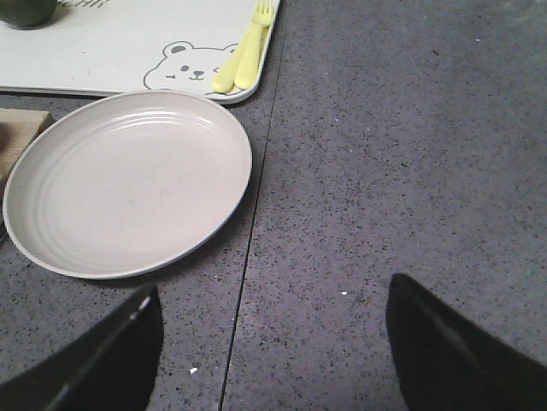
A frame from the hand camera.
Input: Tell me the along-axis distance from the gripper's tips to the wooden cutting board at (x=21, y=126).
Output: About 30.5 cm
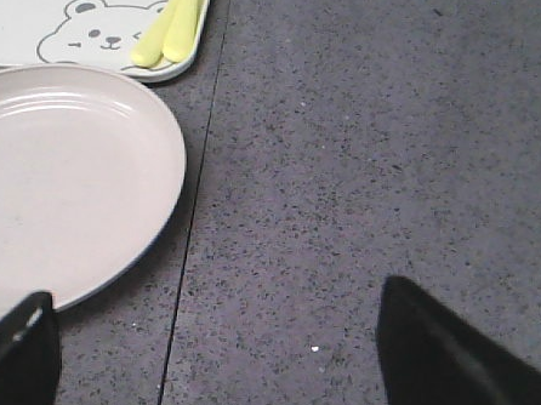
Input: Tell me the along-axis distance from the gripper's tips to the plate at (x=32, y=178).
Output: About 25.7 cm
